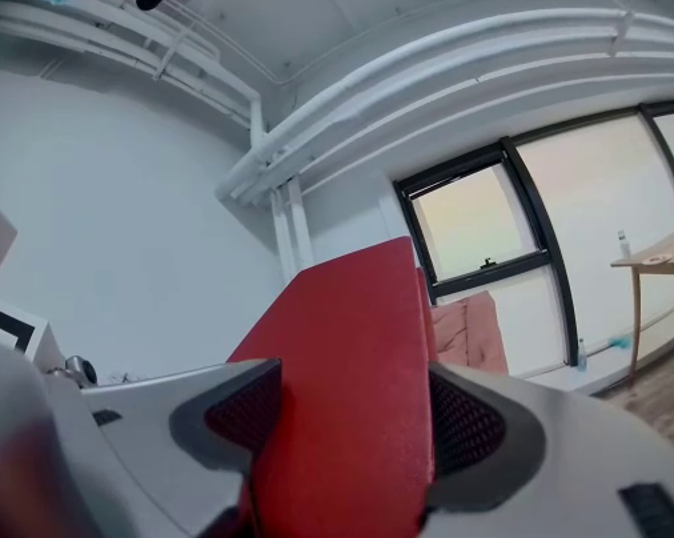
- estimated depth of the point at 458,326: 78 centimetres
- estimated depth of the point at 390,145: 119 centimetres
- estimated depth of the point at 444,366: 7 centimetres
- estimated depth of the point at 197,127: 128 centimetres
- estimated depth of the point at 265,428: 7 centimetres
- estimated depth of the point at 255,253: 155 centimetres
